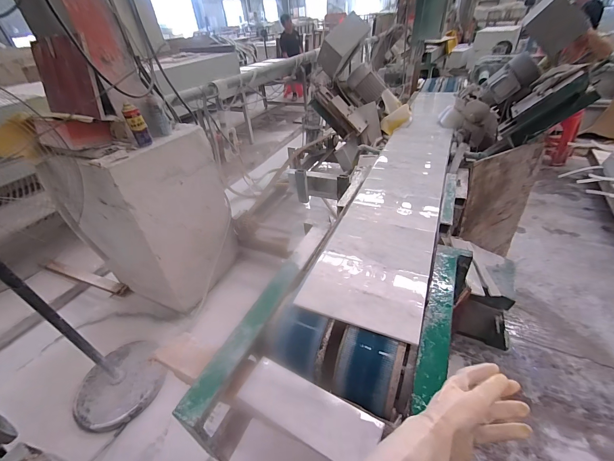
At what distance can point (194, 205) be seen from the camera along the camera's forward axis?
4.919ft

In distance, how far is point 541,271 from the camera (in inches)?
63.79

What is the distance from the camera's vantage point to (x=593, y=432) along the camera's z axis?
3.382ft

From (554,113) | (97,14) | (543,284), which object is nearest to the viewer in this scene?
(97,14)

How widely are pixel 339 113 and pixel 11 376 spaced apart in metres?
2.166

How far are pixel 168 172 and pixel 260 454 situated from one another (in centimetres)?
126.8

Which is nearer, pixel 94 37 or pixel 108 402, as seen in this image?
pixel 94 37

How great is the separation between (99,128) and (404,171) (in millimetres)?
1264

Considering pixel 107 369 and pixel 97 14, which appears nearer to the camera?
pixel 97 14

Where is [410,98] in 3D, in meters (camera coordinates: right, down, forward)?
(0.802, -1.017, 2.139)

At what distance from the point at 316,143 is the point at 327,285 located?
2170 mm

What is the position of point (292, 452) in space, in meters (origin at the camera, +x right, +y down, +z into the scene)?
(-0.059, 0.888, 1.110)

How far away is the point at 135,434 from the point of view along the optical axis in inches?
45.03

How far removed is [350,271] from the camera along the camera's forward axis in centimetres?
77.5

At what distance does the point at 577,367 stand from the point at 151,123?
221.1cm

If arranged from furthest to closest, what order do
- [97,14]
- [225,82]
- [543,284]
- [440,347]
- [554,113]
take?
[225,82]
[543,284]
[554,113]
[97,14]
[440,347]

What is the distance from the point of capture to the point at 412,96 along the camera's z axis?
2.132 m

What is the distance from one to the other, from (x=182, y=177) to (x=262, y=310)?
955 mm

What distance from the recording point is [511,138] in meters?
1.315

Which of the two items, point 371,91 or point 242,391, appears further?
point 371,91

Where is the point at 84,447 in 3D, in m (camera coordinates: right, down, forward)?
(-1.113, 1.084, 1.383)

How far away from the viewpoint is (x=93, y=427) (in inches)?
46.00

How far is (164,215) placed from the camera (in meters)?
1.345
